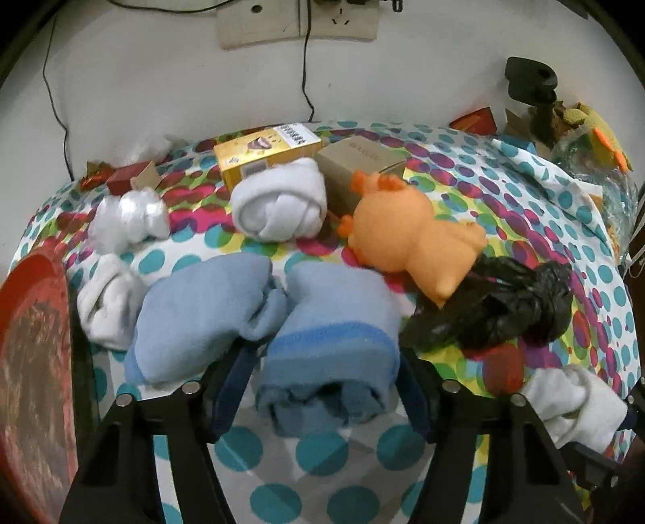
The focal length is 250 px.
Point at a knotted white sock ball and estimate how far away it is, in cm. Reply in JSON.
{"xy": [280, 206], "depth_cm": 12.9}
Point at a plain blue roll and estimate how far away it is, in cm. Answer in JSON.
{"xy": [202, 319], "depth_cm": 9.1}
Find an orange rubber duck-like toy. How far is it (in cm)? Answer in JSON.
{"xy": [411, 238], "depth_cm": 11.3}
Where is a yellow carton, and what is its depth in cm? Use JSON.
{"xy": [266, 155], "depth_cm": 17.3}
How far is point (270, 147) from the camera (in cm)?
17.9
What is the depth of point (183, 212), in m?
0.18
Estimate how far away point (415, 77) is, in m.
0.22
